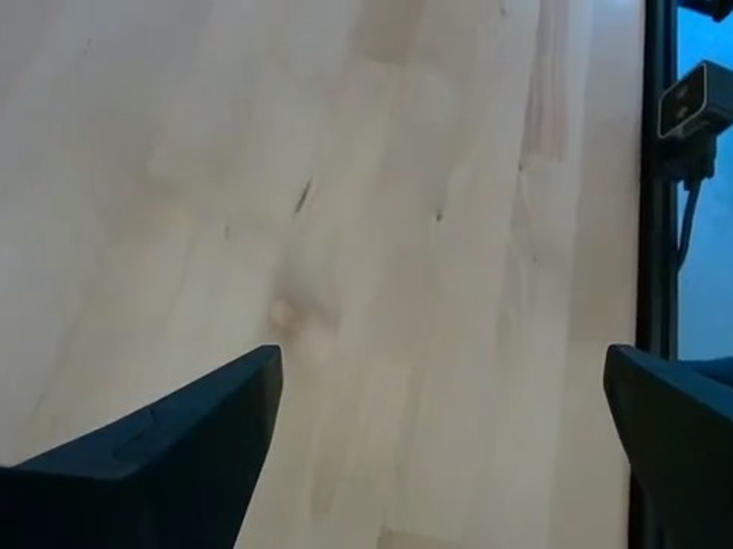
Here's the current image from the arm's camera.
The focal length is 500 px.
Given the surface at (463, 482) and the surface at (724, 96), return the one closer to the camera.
the surface at (463, 482)
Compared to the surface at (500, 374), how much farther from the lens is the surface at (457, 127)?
~54mm
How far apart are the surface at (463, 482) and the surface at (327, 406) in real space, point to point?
~88mm
